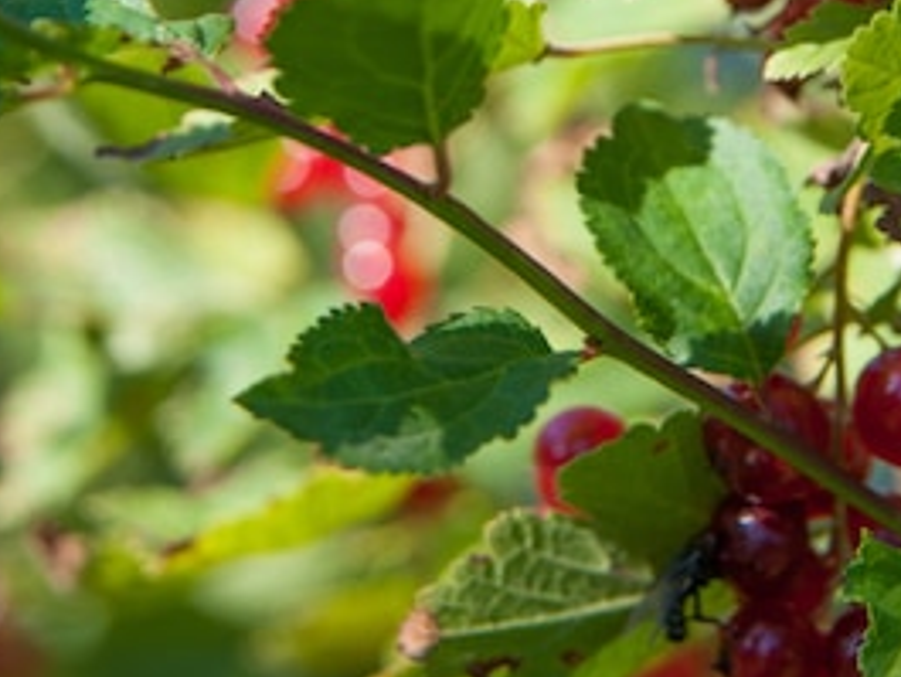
the green leaf located at <409, 389> camera distance:
237 millimetres
distance from camera to the spot at <450, 369>:
238 millimetres
depth of the spot at <443, 389>:
237 millimetres
depth of the spot at <865, 406>:
253 millimetres
